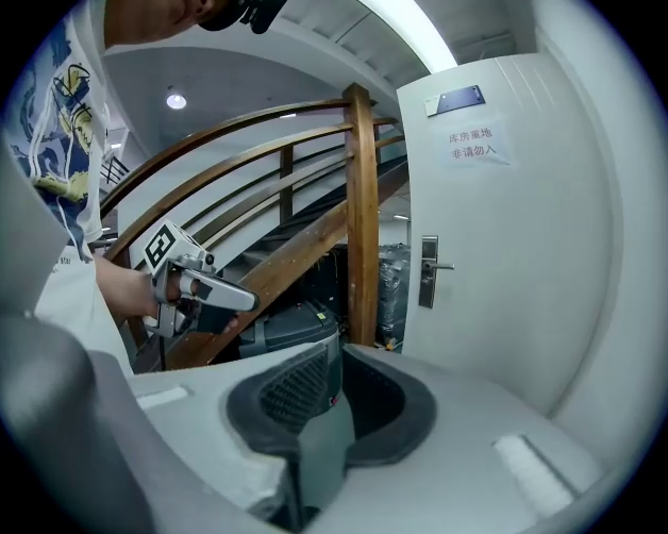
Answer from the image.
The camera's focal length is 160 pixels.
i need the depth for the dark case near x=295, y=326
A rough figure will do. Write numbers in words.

thirty inches

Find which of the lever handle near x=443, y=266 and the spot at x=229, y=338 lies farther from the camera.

the spot at x=229, y=338

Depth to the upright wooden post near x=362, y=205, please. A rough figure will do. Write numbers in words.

thirty-six inches

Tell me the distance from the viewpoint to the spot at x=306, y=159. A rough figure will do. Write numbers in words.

eighty-two inches

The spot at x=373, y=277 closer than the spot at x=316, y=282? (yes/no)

yes

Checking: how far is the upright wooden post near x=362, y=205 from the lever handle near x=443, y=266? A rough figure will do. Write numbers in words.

twenty-two inches

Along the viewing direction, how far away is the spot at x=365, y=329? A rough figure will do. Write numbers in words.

forty inches

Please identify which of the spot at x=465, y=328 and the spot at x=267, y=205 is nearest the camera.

the spot at x=465, y=328

